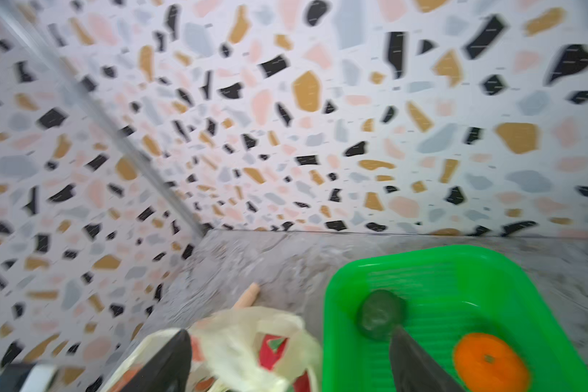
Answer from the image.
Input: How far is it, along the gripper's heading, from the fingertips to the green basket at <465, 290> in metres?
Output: 0.218
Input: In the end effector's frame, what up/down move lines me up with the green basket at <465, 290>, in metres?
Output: 0.197 down
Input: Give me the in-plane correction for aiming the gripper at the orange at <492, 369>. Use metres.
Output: 0.242 to the right, then 0.208 down
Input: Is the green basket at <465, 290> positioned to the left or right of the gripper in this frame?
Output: right
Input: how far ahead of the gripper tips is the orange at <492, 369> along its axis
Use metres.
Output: 0.110
